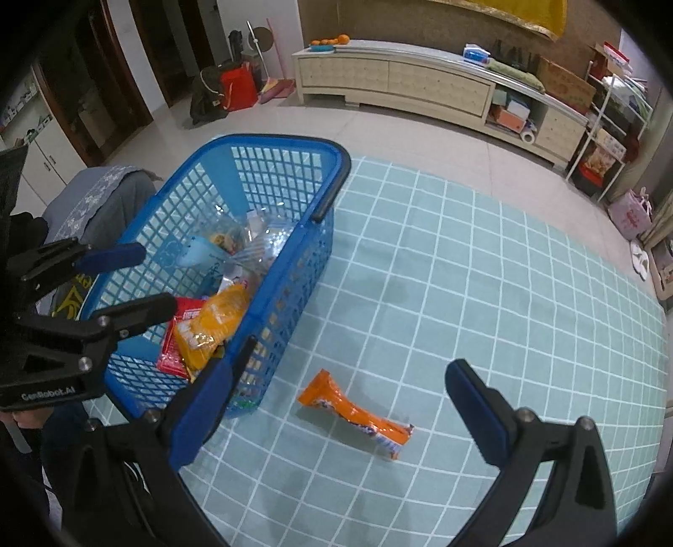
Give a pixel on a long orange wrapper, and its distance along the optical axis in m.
x=358, y=417, 0.179 meters
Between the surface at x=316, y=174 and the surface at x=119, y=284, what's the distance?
0.221 meters
